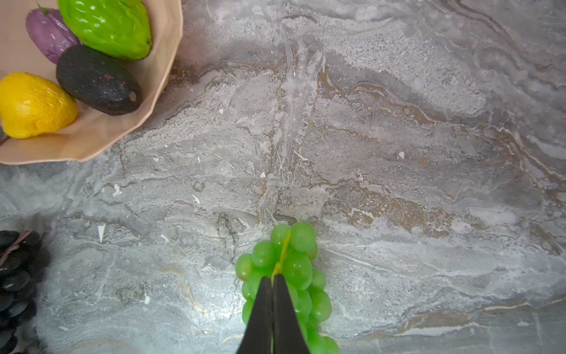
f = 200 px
If the photo were flipped upside down, which of the dark avocado or the bright green bumpy fruit at (109, 25) would end up nearer the bottom edge?
The bright green bumpy fruit
With a gradient filter shading the lower part of the frame, which of the bright green bumpy fruit at (109, 25) or the dark avocado receives heavier shading?
The dark avocado
